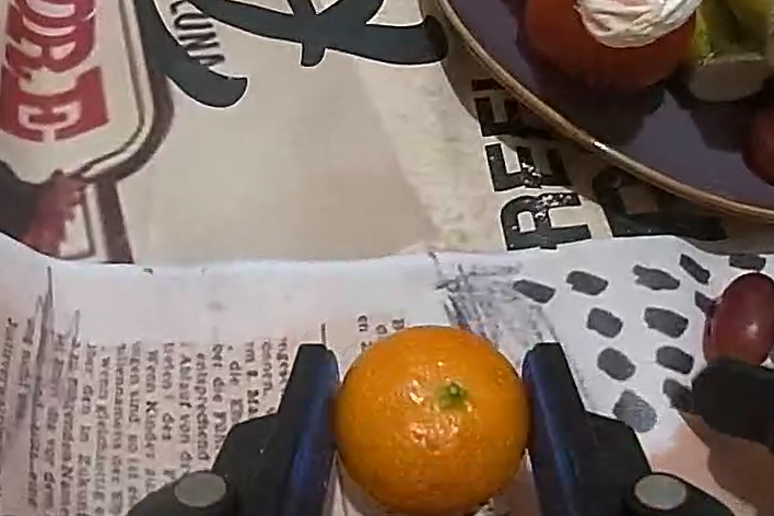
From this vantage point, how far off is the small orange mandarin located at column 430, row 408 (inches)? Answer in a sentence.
Looking through the camera, the small orange mandarin located at column 430, row 408 is about 4.0 inches away.
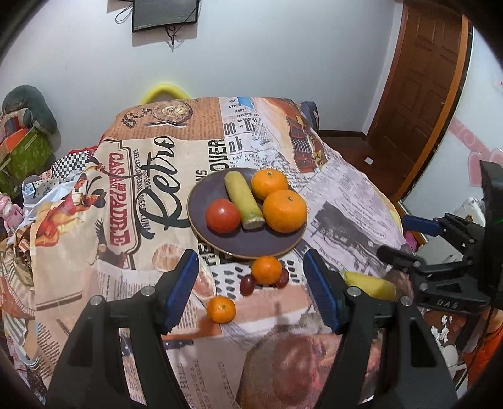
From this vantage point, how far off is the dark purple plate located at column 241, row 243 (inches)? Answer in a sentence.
Looking through the camera, the dark purple plate located at column 241, row 243 is about 10.8 inches away.
